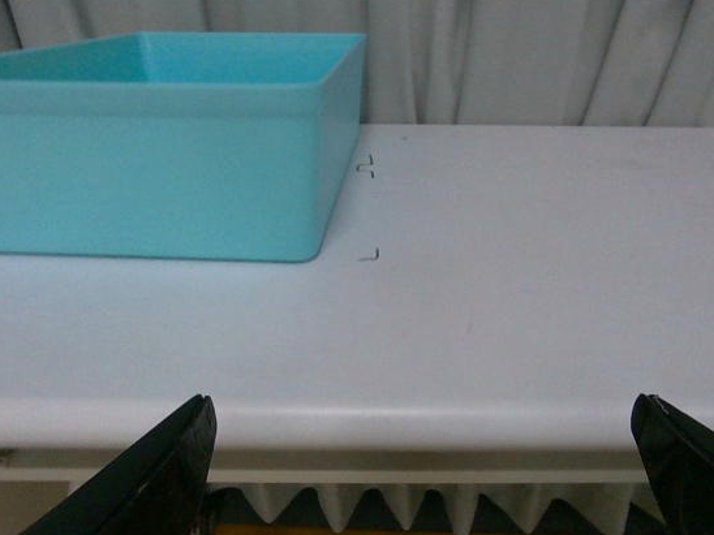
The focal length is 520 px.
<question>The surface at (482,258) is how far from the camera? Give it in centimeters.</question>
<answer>37.0 centimeters from the camera.</answer>
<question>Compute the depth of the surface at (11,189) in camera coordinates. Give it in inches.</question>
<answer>It's about 13.1 inches away.</answer>
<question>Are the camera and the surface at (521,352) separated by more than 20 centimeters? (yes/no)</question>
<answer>Yes</answer>
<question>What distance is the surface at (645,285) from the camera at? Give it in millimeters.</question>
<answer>That's 339 millimeters.</answer>
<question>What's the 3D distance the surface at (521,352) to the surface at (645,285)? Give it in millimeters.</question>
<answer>Approximately 124 millimeters.</answer>
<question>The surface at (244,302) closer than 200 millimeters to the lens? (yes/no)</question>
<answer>No</answer>
